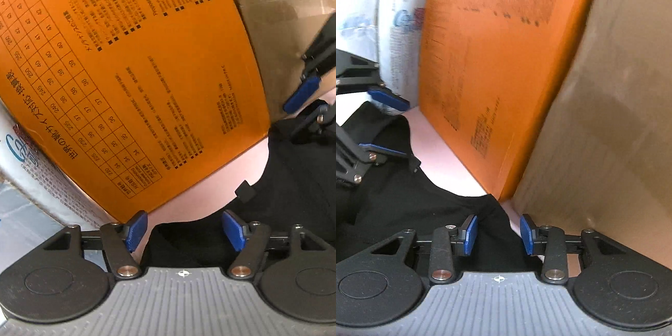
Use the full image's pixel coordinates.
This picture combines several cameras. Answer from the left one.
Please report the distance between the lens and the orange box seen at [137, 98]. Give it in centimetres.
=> ~14.2 centimetres
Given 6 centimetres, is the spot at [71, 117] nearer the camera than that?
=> No
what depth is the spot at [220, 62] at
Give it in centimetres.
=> ~14.7 centimetres
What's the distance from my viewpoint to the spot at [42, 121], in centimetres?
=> ~12.3 centimetres
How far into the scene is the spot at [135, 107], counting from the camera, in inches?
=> ~5.7 inches
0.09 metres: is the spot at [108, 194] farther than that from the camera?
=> Yes
